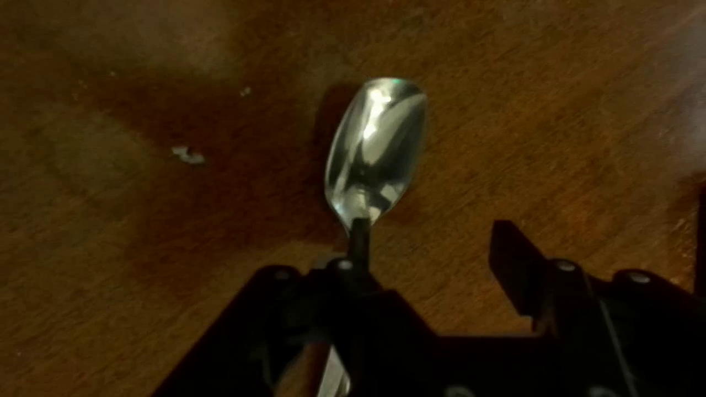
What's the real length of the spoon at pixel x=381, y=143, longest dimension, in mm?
69 millimeters end to end.

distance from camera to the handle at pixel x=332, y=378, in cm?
Its depth is about 18.9 centimeters.

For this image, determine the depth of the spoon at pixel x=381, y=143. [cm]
Somewhere near 16.9 centimeters.

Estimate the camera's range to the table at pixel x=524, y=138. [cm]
I'd say 20.5 centimeters.

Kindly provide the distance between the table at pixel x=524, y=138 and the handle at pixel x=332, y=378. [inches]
I'd say 5.9 inches.

